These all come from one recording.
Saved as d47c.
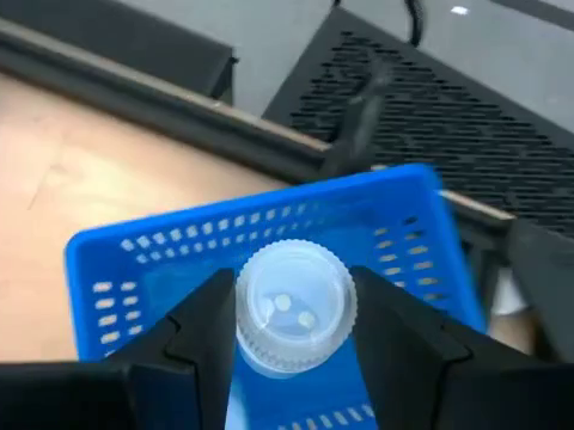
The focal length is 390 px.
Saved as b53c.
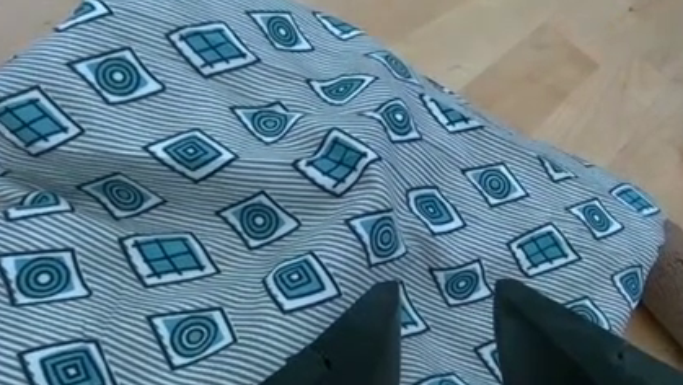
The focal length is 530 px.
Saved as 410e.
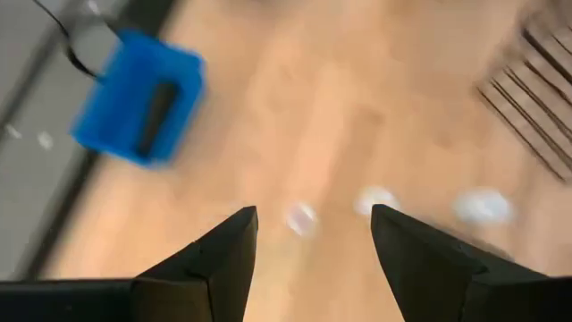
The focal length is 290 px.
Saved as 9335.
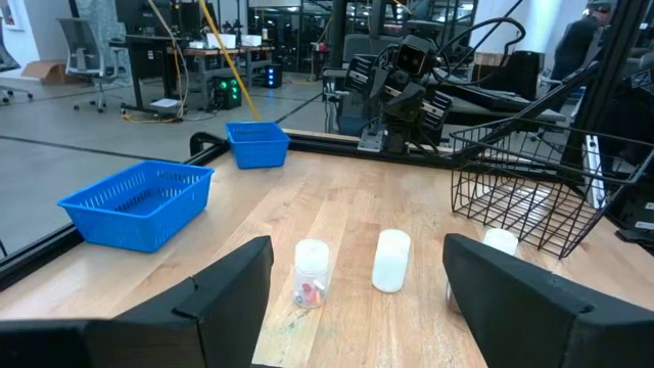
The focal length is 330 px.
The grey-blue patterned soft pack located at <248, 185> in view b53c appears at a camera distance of 15.8cm.
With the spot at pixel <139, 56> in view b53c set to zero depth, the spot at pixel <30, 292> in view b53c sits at -2.3cm.
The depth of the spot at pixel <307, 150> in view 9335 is 77.1cm.
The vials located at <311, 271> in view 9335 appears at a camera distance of 30.5cm.
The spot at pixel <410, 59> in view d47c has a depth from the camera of 59.2cm.
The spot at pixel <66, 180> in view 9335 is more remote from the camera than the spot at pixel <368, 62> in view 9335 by 191.0cm.
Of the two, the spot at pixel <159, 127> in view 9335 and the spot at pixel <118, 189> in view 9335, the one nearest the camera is the spot at pixel <118, 189> in view 9335.
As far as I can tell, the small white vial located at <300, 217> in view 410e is 36.3cm from the camera.
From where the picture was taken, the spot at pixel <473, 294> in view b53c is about 17.0cm away.
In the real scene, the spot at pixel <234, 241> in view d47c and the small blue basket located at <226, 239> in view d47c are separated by 0.6cm, point to point.
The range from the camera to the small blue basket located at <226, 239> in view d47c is 19.1cm.
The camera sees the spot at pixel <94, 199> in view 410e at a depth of 37.6cm.
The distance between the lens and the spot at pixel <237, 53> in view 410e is 42.3cm.
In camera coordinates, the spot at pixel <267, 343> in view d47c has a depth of 9.6cm.
